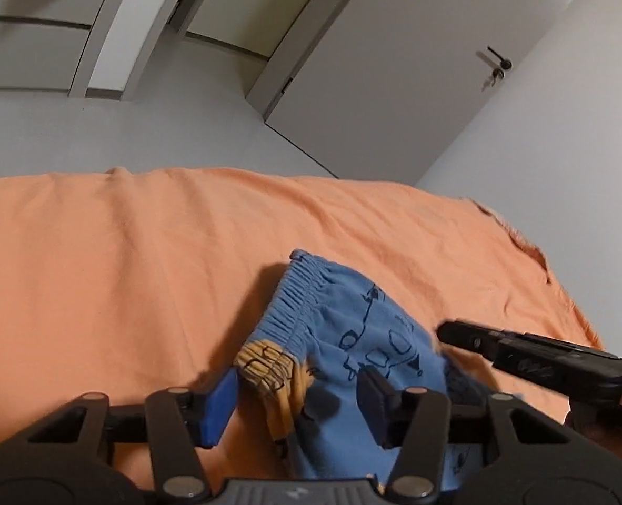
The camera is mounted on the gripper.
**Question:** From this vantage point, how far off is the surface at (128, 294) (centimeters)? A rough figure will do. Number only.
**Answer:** 17

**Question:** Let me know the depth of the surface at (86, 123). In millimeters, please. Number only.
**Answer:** 1151

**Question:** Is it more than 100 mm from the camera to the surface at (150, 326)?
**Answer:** Yes.

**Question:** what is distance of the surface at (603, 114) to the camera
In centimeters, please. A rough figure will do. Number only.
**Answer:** 137

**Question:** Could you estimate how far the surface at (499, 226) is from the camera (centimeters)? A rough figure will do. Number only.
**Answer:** 76

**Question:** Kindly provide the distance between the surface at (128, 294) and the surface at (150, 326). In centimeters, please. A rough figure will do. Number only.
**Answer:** 2

